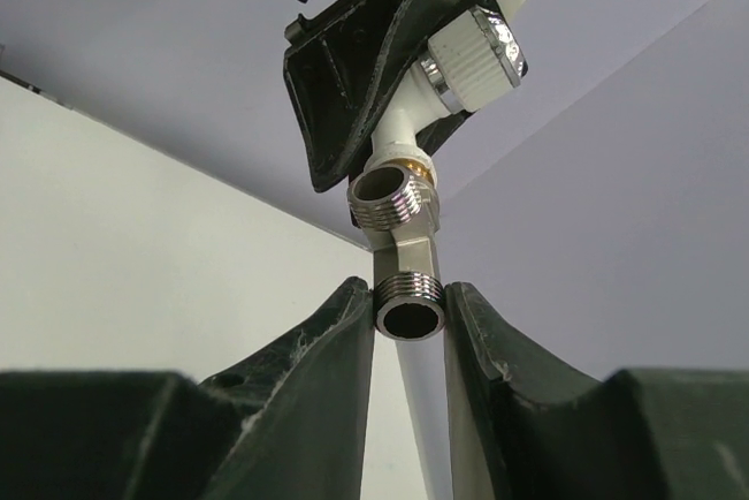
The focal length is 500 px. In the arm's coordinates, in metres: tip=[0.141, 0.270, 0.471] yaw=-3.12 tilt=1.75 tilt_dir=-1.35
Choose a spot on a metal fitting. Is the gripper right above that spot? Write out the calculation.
Metal fitting: at (391, 197)
Where the gripper would land: (409, 291)
Gap right in the image ≈ -0.019 m
Gap up in the image ≈ 0.020 m
Image right, in the arm's axes = (cos(yaw), sin(yaw)) = (cos(-3.12), sin(-3.12)) = (-1.000, -0.022)
Image up, in the arm's axes = (-sin(yaw), cos(yaw)) = (0.022, -1.000)
Move = gap right * image right + gap up * image up = -0.019 * (-1.000, -0.022) + 0.020 * (0.022, -1.000) = (0.019, -0.020) m
Target = tip + move = (0.141, 0.270) + (0.019, -0.020) = (0.160, 0.250) m
Distance to move = sqrt(0.019^2 + (-0.020)^2) = 0.028 m
Lined up (within 0.02 m)? 0.028 >= 0.02, so no
